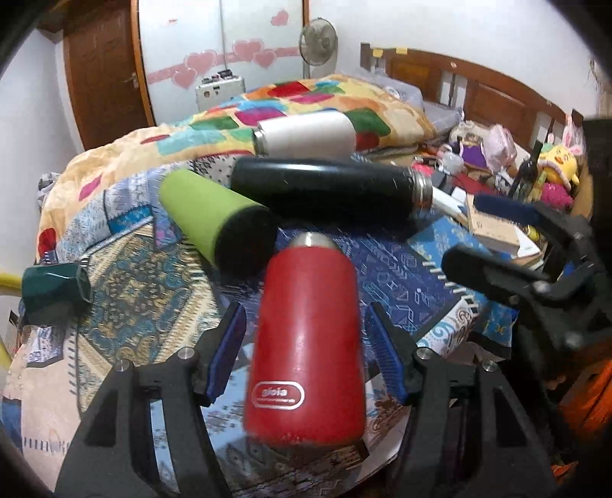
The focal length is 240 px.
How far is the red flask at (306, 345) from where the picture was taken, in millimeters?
91
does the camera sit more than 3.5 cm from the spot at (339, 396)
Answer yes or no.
yes
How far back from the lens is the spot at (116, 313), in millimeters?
168
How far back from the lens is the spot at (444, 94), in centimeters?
94.5
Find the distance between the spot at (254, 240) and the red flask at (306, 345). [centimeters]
10.8
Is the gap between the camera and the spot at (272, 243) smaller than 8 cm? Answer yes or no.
no
